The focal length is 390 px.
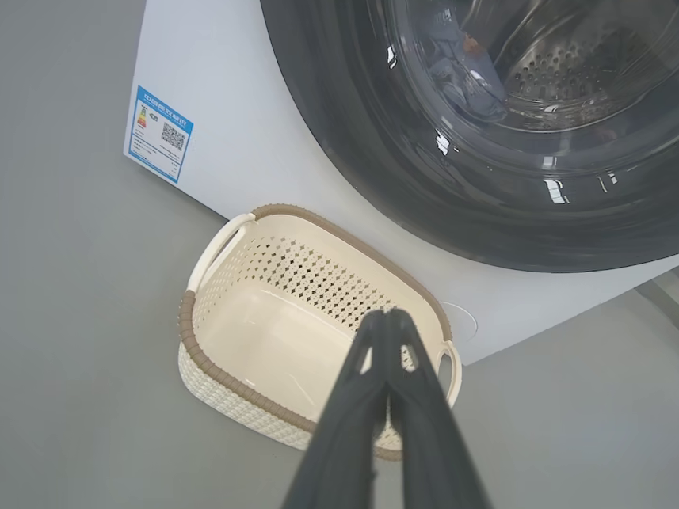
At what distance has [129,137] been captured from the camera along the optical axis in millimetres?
490

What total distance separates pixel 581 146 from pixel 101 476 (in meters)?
0.53

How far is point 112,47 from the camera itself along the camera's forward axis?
60.9 centimetres

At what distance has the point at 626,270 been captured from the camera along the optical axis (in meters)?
0.39

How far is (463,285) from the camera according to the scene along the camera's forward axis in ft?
1.59

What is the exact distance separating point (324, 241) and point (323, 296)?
0.315 feet

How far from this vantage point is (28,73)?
0.53 metres

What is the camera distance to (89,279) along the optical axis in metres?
0.44

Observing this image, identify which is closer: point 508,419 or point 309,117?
point 309,117

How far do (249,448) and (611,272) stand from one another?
0.44m

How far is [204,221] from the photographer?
54.6 centimetres

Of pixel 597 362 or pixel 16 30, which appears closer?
pixel 16 30

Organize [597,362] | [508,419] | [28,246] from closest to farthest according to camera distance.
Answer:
[28,246]
[508,419]
[597,362]

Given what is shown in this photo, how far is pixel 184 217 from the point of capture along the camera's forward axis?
535 millimetres

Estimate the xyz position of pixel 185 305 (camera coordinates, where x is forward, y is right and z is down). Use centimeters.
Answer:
(32.9, -12.2, 4.2)

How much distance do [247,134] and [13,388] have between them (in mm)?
312

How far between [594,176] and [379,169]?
200mm

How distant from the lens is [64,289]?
1.397 ft

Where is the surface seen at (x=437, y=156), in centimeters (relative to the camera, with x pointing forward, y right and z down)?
(35.1, 9.2, -9.1)

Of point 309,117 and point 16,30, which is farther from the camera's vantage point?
point 16,30

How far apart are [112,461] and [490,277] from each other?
1.399ft

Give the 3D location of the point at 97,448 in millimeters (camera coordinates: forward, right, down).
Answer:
(369, -213, 172)

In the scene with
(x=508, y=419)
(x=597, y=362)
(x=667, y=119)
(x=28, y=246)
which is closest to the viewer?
(x=667, y=119)
